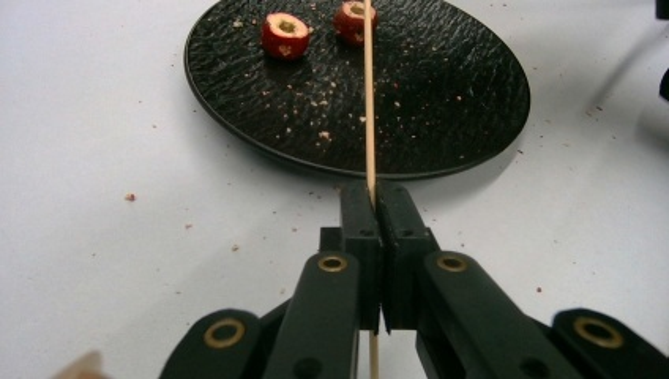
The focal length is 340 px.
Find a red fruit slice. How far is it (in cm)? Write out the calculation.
Pixel: (284, 40)
Edges: (262, 36), (308, 36)
Apparent size = 308 − 262 = 46 px
Physical size ≈ 2.8 cm
Depth = focal length × physical size / apparent size = 340 × 2.8 / 46 = 20.7 cm
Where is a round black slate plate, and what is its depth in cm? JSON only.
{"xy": [452, 98], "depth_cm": 21.1}
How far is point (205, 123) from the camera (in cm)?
19.1
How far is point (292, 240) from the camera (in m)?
0.153
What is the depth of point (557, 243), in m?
0.167
